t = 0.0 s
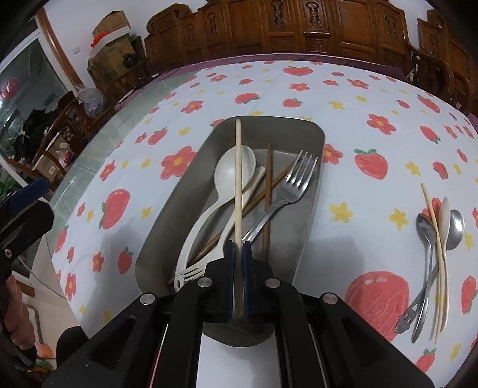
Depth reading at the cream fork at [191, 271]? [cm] ~15.8 cm.
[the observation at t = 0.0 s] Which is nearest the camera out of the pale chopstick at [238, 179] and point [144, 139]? The pale chopstick at [238, 179].
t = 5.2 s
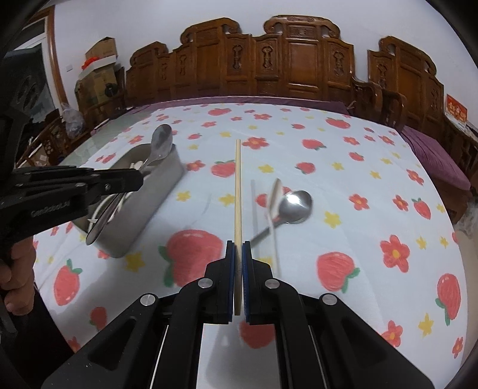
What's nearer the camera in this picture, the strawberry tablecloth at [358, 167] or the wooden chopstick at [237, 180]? The wooden chopstick.
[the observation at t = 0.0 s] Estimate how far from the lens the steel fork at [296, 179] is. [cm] ~19.0 cm.
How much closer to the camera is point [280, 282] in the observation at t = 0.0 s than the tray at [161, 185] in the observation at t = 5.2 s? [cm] 18.8 cm.
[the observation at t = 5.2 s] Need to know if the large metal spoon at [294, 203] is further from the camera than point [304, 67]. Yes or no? No.
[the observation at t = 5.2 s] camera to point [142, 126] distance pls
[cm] ~58.9 cm.
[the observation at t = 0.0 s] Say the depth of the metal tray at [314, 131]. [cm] ~17.0 cm.
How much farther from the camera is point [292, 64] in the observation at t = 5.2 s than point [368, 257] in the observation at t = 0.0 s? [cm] 79.5 cm.
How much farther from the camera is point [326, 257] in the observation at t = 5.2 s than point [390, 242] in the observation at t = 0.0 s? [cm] 5.3 cm.
